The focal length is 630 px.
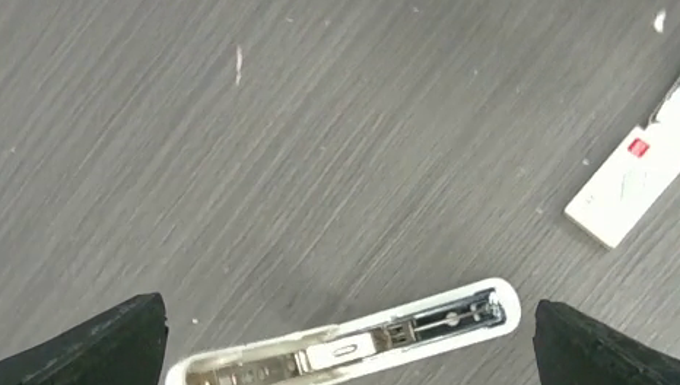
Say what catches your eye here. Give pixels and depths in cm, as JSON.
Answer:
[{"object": "stapler", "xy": [340, 350], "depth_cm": 30.5}]

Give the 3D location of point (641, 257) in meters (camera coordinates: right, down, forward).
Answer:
(0.152, 0.033, 0.310)

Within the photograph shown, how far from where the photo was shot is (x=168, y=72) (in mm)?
416

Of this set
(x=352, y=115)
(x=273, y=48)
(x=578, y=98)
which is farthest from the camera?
(x=273, y=48)

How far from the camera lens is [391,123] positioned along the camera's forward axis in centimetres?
36.4

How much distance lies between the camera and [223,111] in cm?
39.9

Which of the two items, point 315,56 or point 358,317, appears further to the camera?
point 315,56

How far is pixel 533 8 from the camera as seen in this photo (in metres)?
0.351

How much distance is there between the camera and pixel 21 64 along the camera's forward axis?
0.455 meters

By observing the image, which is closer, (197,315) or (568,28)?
(568,28)

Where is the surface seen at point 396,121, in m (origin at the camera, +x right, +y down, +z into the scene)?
(0.032, -0.040, 0.363)

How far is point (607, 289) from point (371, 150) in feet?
0.485

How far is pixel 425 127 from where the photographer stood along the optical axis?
35.7 centimetres

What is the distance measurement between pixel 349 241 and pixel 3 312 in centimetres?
24.5

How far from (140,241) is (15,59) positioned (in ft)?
0.569

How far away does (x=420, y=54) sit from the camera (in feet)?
1.202

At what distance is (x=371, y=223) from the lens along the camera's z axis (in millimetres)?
356

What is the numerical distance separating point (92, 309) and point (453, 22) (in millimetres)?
283
